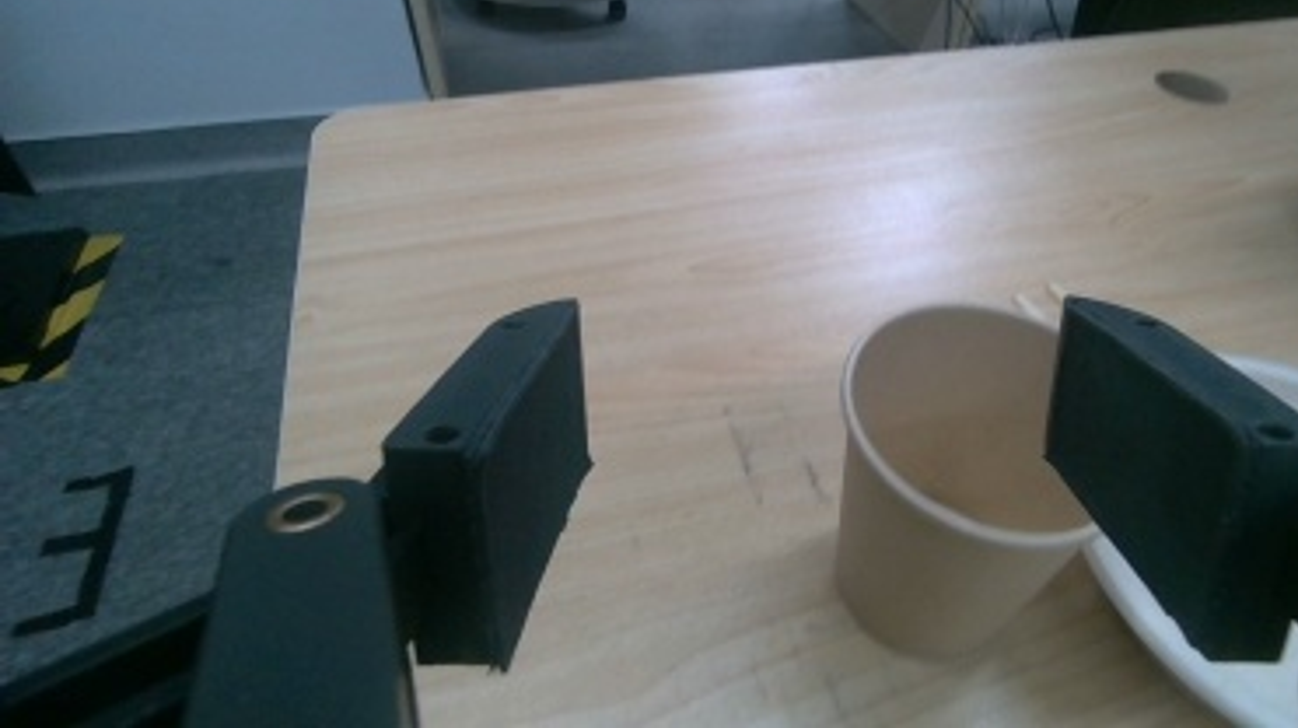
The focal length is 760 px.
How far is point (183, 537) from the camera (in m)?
0.85
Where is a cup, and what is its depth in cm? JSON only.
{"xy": [967, 526], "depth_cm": 15.5}
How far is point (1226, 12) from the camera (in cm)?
143.8
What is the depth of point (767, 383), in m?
0.29
